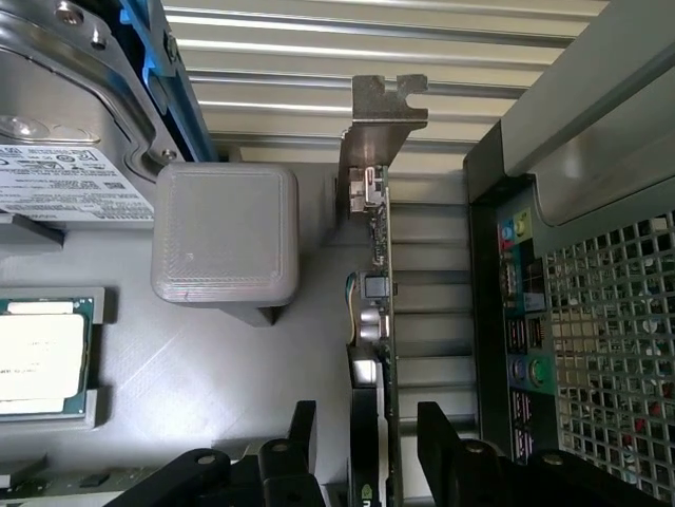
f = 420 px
1. What depth does the camera see the spot at pixel (576, 121) at?
14.6 cm.
2. Distance of the spot at pixel (233, 54) from the lens?
25.1 cm.
3. Can you tell how far the spot at pixel (358, 468) is from the camera?
13.5 cm.
4. Out of the spot at pixel (523, 240) and the spot at pixel (367, 181), which is closer in?
The spot at pixel (367, 181).
5. Looking at this photo, what's the depth of the spot at pixel (308, 34)?
25.9 cm.
6. Using depth, how far is the spot at pixel (358, 468) from the spot at pixel (538, 17)?
30.5 cm.
